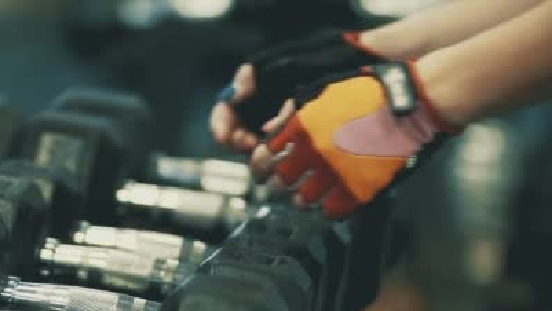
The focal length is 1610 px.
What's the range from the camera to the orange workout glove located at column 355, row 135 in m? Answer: 1.27m.
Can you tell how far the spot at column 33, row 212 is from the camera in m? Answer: 1.33m.
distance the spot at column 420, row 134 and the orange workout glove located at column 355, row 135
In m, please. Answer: 0.05m.
